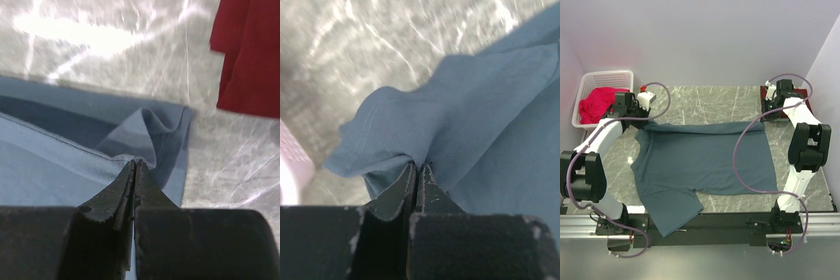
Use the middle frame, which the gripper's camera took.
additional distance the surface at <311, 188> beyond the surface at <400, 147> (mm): 98
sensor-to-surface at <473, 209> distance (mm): 262
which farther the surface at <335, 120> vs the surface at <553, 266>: surface at <335, 120>
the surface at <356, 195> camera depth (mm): 278
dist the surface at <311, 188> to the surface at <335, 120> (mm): 88
